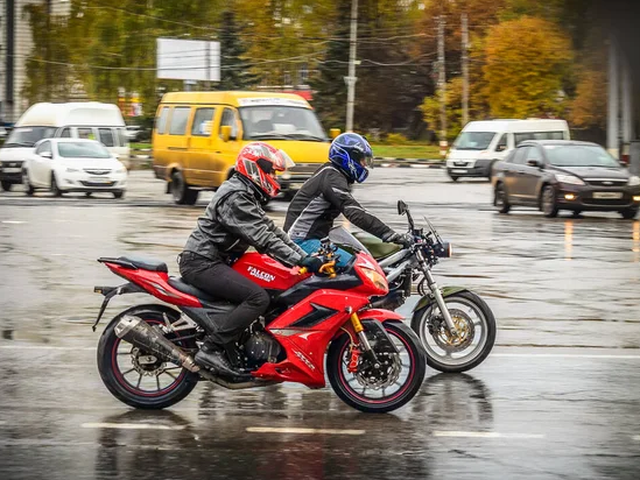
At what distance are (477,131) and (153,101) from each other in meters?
38.9

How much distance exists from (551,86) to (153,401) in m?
5.36

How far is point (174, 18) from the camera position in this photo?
78.8 m

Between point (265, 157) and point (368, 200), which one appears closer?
point (265, 157)

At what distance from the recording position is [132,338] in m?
7.07

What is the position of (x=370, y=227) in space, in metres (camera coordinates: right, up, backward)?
(0.36, 0.09, -8.82)

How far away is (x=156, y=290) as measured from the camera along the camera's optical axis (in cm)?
723

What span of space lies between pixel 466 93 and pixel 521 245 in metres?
50.5

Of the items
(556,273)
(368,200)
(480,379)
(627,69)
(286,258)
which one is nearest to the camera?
(627,69)

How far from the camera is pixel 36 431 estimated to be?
6599 millimetres

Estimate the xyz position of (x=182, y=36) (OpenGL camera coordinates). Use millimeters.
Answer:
(-8929, 13204, -79298)

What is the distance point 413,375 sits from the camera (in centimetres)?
718

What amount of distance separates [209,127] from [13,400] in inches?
844

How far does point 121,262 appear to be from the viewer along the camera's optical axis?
732 cm

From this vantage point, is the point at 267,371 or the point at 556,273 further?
the point at 556,273

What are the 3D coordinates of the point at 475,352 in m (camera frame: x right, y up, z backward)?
(1.12, -0.81, -8.85)

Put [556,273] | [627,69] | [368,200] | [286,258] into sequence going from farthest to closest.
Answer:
1. [368,200]
2. [556,273]
3. [286,258]
4. [627,69]

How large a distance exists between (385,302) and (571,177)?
17.9 m

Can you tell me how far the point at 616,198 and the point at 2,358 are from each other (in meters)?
18.8

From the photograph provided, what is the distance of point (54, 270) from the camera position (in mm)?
15864

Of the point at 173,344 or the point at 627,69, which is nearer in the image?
the point at 627,69

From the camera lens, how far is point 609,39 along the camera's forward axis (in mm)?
1531

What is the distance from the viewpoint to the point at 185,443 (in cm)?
637
